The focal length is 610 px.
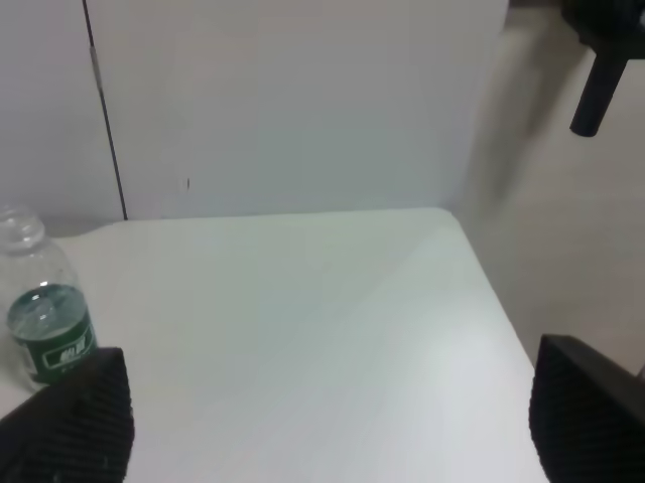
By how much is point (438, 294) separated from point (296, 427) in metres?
0.218

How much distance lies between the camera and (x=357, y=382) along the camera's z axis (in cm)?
51.8

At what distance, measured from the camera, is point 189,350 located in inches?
20.76

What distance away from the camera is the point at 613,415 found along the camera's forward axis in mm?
93

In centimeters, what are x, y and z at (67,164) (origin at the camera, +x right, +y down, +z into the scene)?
(-26.4, -8.0, 63.4)

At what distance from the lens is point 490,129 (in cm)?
72.3

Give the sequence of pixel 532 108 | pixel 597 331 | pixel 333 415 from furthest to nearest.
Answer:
pixel 597 331, pixel 532 108, pixel 333 415

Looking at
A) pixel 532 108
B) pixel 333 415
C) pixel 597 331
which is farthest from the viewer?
pixel 597 331

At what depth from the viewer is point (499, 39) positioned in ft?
2.137

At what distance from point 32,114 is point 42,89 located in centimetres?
3.0

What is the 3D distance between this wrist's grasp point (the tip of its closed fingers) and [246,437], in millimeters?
369

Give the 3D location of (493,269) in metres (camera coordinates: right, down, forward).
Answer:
(0.239, 0.038, 0.873)

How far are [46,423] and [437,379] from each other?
0.472 metres

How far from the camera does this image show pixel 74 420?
9.1 cm

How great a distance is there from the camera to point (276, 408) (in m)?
0.489

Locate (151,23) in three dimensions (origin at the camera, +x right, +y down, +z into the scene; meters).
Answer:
(-0.156, -0.197, 0.558)

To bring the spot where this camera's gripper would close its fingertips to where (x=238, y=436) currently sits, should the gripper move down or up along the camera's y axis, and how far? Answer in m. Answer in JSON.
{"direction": "down", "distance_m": 0.117}

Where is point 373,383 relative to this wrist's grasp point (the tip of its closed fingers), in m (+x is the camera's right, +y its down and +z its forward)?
(0.038, 0.090, 0.398)

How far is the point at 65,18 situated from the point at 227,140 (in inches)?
7.22

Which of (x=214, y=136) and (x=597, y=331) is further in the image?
(x=597, y=331)

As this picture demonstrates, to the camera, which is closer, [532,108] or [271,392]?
[271,392]

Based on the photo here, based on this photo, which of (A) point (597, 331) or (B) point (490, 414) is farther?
(A) point (597, 331)

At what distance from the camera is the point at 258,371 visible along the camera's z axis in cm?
51.6

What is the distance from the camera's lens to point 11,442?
8.3cm

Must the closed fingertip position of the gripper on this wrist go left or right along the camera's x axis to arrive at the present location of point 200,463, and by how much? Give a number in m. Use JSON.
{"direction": "left", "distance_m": 0.092}

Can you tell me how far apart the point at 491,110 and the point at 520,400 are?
1.120 ft

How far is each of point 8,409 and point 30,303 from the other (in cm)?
9.4
